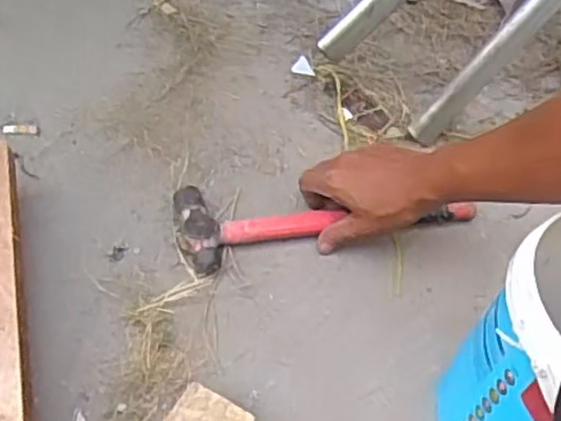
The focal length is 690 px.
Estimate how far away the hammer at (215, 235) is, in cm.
67.9
